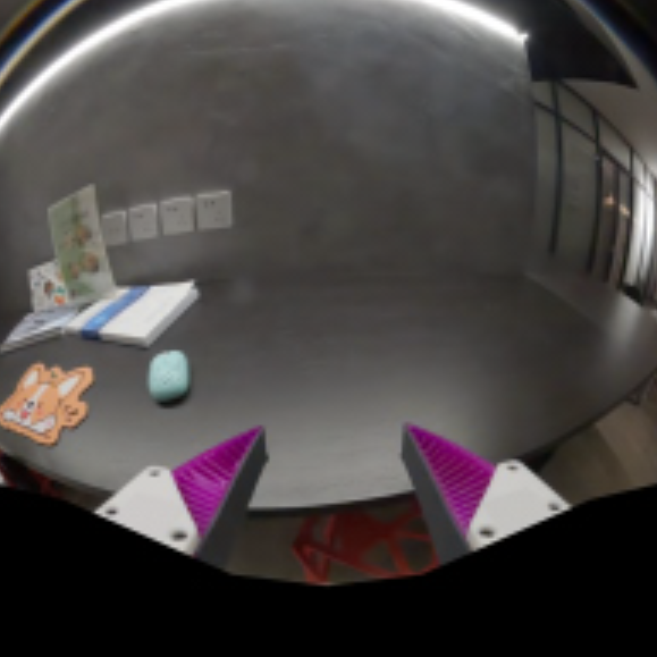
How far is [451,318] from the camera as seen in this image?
1.852 feet

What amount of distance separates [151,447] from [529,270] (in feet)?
3.679

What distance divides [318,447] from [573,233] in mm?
2463

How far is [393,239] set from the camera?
0.754 m

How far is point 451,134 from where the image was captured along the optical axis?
619mm

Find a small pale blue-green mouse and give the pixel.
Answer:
(171, 376)

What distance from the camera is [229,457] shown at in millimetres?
126

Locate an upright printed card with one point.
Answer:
[76,243]

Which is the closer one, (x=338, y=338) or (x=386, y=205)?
(x=338, y=338)

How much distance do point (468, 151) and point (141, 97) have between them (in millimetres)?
899

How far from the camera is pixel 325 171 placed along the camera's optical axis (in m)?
0.648

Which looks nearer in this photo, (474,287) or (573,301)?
(474,287)

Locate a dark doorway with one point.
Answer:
(628,209)

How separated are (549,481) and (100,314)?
1827mm

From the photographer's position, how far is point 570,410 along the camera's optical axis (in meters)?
0.311

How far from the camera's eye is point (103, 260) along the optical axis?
23.31 inches

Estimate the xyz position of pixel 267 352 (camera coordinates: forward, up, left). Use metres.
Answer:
(0.471, -0.039, 0.098)

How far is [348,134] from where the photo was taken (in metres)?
0.606

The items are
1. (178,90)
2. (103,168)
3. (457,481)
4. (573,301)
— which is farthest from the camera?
(573,301)

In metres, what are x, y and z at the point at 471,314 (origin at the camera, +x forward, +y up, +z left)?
(0.578, 0.026, -0.301)

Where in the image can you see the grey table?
(389, 311)
